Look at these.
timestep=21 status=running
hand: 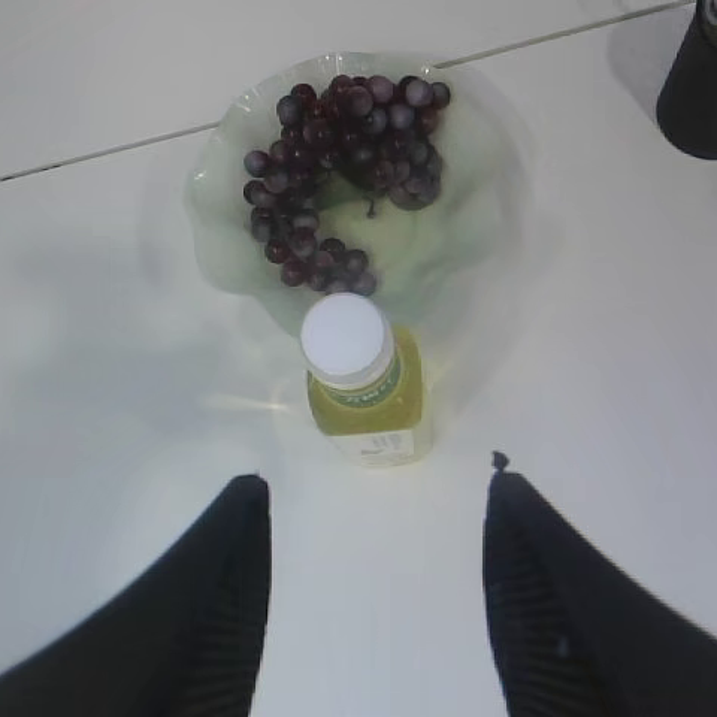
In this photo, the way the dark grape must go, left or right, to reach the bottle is right.
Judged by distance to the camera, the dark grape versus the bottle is farther.
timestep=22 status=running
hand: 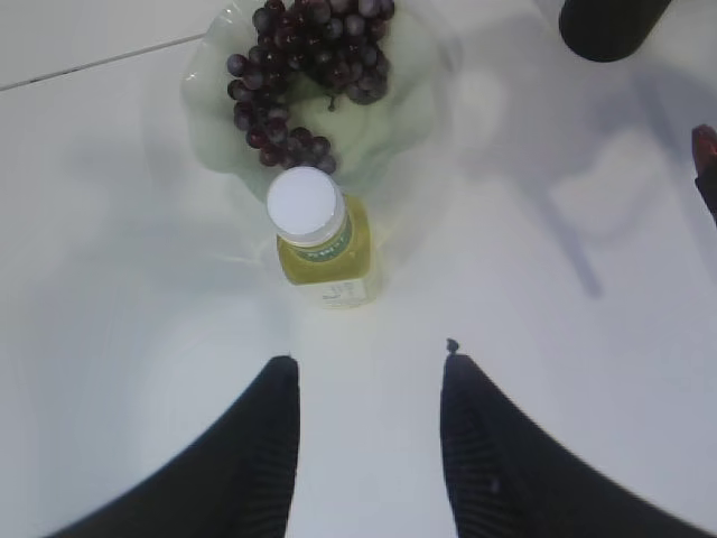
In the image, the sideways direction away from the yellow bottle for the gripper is right.
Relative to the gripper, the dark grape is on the left.
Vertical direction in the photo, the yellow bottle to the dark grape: up.
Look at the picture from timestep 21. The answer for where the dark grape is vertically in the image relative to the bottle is up.
